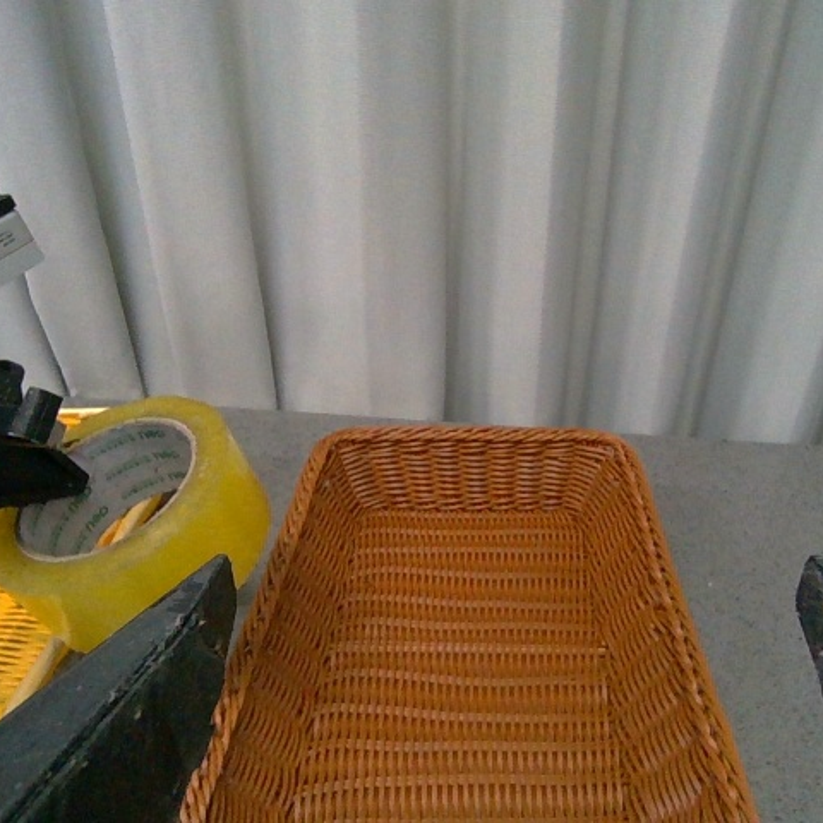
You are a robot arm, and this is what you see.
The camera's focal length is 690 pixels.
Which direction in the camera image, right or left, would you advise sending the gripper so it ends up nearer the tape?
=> left
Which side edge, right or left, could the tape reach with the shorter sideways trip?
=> left
